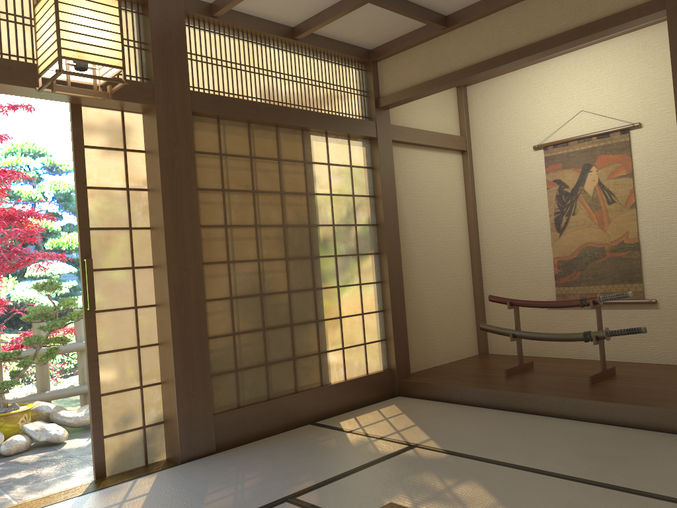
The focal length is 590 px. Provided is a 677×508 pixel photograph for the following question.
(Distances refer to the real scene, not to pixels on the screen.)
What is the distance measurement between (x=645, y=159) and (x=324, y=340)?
303 cm

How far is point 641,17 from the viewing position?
353 cm

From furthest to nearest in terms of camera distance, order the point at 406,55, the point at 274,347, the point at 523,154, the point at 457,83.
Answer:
the point at 523,154
the point at 406,55
the point at 457,83
the point at 274,347

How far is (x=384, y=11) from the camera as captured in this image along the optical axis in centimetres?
435

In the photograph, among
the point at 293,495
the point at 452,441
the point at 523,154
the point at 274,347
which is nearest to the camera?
the point at 293,495

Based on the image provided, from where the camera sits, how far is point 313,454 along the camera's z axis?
3.58 meters

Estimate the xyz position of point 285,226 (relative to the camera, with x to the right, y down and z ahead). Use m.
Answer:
(-0.40, -0.21, 4.42)

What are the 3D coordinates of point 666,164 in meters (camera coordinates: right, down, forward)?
(2.65, -0.72, 4.73)

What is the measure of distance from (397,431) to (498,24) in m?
2.98

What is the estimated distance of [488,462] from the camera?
3201mm

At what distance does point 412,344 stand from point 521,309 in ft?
4.01

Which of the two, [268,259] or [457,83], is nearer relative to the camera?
[268,259]

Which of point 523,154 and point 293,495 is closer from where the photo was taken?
point 293,495

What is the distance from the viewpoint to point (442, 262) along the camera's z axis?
570 cm

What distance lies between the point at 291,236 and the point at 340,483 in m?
1.96

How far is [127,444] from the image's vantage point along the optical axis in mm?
3598

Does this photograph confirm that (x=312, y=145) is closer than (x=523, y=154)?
Yes

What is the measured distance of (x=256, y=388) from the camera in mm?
4142

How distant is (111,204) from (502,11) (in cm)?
303

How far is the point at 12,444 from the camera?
444 centimetres

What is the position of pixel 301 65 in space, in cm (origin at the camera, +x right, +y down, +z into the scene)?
(-29, -149, 466)

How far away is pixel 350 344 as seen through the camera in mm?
4801

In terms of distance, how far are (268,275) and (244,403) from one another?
0.92 meters
